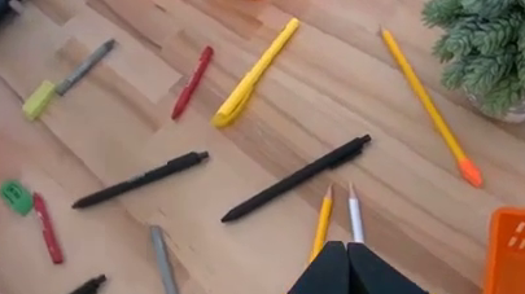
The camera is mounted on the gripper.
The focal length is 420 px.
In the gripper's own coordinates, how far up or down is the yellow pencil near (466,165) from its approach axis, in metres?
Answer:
down 0.04 m
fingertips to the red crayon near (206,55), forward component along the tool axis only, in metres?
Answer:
0.36 m
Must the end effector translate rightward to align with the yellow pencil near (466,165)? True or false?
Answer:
true
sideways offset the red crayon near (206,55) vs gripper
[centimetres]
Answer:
left 12 cm
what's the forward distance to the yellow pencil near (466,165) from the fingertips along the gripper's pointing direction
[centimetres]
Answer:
22 cm
